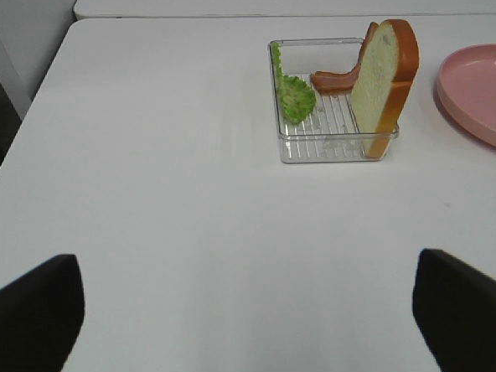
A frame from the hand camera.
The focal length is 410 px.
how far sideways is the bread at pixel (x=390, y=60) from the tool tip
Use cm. It comes to 14.9 cm to the right.
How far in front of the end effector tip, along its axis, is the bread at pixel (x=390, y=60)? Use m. Something like 0.331 m.
